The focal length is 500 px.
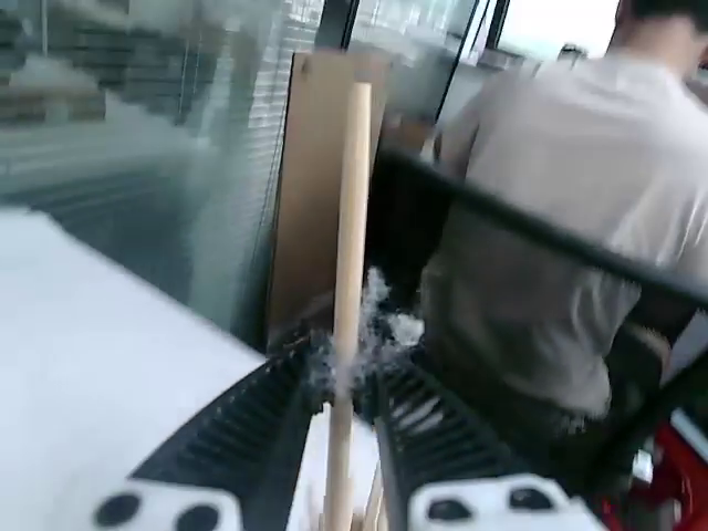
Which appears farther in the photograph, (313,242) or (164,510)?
(313,242)

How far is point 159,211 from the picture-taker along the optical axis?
3.425ft

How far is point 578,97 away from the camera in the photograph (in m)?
0.74

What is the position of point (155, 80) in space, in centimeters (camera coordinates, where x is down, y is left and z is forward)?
(-34.2, 38.5, 92.2)

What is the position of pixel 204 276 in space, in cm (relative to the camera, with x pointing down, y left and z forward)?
(2.5, 39.5, 122.8)

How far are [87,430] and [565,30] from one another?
92.23 inches

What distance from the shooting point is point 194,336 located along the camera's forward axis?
0.59 m

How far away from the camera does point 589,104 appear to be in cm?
73.0

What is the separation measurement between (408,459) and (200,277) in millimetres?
1198

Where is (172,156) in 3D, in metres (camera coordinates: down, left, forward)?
(-0.222, 0.392, 1.017)

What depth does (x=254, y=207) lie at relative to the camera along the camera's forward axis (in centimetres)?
128.5

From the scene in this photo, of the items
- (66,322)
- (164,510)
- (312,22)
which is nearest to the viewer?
(164,510)

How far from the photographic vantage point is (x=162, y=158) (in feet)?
3.29

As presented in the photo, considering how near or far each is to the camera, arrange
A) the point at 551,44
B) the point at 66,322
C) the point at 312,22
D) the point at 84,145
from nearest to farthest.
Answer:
the point at 66,322
the point at 84,145
the point at 312,22
the point at 551,44

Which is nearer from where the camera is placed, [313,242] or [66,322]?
[66,322]

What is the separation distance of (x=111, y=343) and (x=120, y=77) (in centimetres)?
53.7

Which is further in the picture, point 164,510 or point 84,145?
point 84,145

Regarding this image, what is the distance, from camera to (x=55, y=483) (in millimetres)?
392

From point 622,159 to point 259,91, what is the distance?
0.79m

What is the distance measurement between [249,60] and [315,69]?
15.9cm

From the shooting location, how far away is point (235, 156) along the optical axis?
116.2 cm

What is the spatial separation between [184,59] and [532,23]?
1.78 metres

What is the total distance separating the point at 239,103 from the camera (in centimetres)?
111.1
